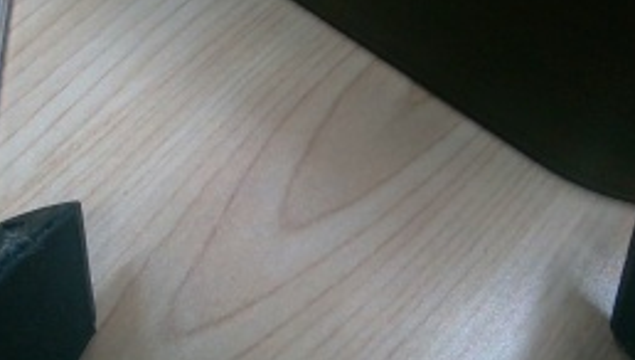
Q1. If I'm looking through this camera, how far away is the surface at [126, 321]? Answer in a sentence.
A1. From where the picture was taken, the surface at [126, 321] is about 3.7 inches away.

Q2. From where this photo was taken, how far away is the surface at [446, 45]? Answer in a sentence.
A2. The distance between the lens and the surface at [446, 45] is 4.1 inches.

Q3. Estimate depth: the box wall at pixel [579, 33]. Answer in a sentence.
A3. The estimated depth of the box wall at pixel [579, 33] from the camera is 3.2 inches.

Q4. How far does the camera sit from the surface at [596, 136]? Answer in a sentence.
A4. The camera sees the surface at [596, 136] at a depth of 3.7 inches.

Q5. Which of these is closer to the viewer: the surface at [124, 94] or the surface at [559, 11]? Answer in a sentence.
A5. In the comparison between the surface at [124, 94] and the surface at [559, 11], the closer to the camera is the surface at [559, 11].

